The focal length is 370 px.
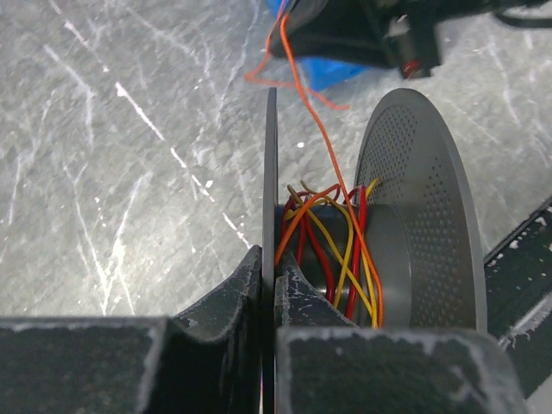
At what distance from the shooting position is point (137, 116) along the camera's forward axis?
44.8cm

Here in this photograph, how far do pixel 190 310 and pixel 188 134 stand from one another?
376 mm

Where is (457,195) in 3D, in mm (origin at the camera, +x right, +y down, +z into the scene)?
(64, -4, 128)

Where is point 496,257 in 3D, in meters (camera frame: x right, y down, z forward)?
(0.234, 0.054, 0.385)

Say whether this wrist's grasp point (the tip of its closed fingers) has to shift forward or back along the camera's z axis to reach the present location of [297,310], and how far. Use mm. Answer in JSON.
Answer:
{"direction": "back", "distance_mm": 65}

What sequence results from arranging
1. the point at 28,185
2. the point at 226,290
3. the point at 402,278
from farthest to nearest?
the point at 28,185 → the point at 402,278 → the point at 226,290

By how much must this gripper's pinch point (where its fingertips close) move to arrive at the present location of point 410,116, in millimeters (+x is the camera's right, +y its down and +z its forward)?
(61, -59, 17)

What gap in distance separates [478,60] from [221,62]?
30.9cm

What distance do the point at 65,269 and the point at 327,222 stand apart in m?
0.36

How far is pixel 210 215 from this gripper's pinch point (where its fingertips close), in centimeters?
27.6

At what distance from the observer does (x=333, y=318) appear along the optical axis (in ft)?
0.26

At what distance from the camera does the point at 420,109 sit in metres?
0.16

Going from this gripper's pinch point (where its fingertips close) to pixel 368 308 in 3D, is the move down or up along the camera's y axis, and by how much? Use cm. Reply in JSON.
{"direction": "down", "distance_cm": 2.3}

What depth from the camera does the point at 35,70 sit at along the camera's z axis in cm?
47.0

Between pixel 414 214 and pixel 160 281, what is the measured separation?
0.32m

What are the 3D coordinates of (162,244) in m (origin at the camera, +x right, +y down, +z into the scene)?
(-0.124, 0.041, 0.412)

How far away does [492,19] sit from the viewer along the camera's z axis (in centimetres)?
44.6

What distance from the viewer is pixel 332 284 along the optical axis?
0.15m

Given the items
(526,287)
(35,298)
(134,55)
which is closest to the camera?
(526,287)

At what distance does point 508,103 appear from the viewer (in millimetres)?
420

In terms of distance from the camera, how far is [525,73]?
0.43 meters

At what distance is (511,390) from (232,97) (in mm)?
445

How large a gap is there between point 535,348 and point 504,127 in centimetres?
23.9

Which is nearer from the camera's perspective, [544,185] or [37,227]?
[544,185]

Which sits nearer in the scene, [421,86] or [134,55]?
[421,86]

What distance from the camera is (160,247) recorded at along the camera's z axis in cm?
41.2

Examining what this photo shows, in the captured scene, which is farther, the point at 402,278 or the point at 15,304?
the point at 15,304
